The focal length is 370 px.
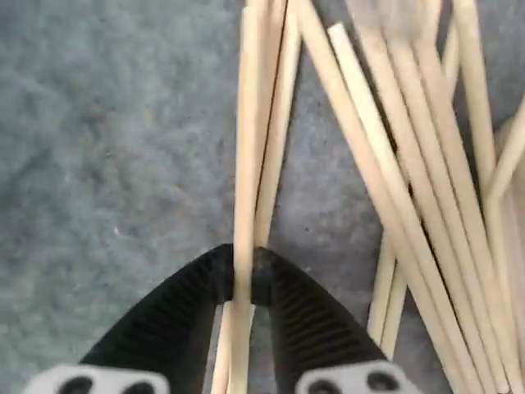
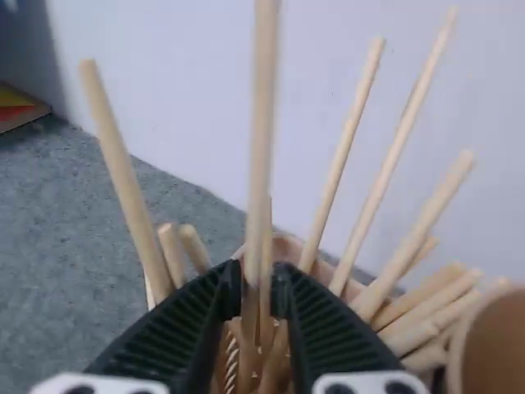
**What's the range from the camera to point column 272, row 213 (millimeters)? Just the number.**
376

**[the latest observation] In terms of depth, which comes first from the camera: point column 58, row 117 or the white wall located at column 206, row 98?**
white wall located at column 206, row 98

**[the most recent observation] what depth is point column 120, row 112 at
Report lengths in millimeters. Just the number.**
409

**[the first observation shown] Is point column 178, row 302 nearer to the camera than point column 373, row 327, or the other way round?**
point column 178, row 302

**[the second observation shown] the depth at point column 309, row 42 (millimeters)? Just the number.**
264

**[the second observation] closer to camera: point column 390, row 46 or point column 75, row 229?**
point column 390, row 46

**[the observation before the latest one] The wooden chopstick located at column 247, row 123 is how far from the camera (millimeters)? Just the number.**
109

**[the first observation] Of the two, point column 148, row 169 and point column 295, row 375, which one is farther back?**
point column 148, row 169

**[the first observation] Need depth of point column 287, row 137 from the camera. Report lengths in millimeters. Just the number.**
117

